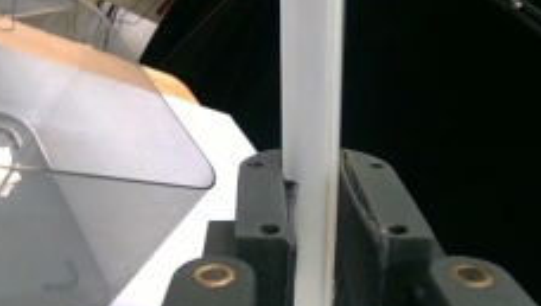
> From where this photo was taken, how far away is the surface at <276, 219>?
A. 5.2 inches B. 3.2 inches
B
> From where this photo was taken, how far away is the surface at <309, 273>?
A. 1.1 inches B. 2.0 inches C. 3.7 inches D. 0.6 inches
C
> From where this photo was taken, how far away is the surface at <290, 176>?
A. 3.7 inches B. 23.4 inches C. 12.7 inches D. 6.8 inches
A
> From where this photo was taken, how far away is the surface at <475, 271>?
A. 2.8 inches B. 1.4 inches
A
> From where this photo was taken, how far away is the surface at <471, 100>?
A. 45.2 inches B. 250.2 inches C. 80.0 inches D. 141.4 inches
A
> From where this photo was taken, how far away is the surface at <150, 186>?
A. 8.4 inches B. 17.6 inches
A
